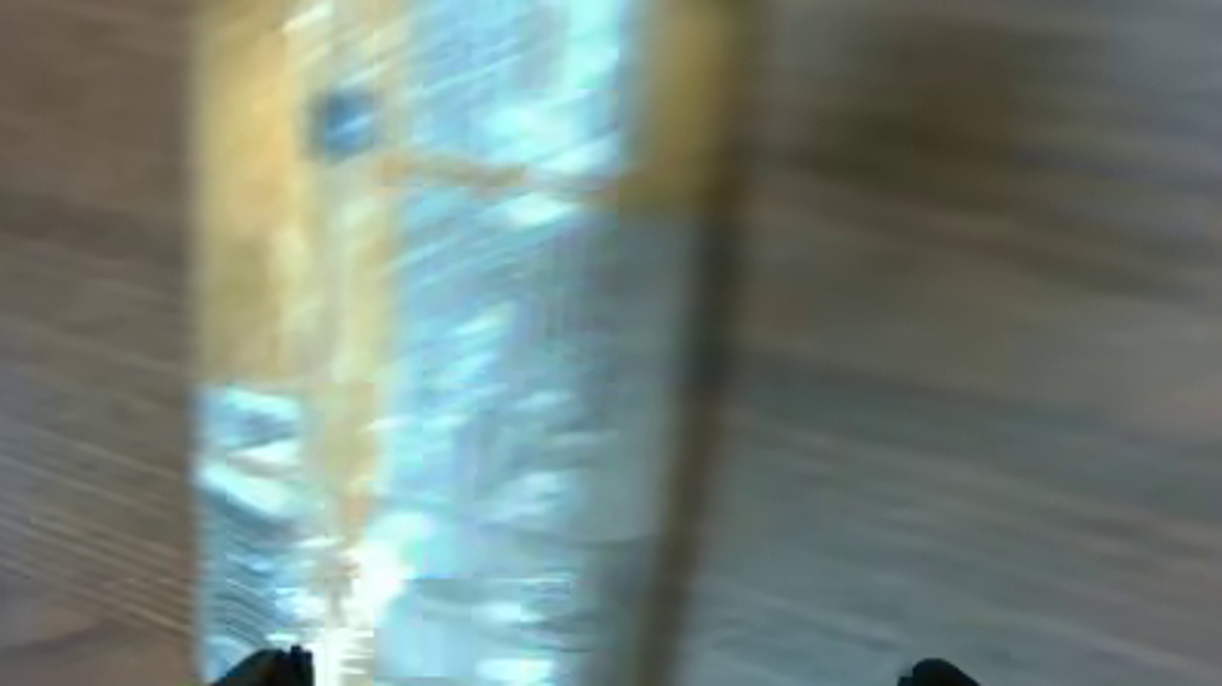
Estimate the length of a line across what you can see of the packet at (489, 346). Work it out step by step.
Actual span ~ 8.2 cm
Edge pixels: (197, 346), (721, 346)
Span in pixels = 721 - 197 = 524 px
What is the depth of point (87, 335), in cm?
20.0
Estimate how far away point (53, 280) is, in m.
0.200
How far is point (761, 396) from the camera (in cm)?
15.6
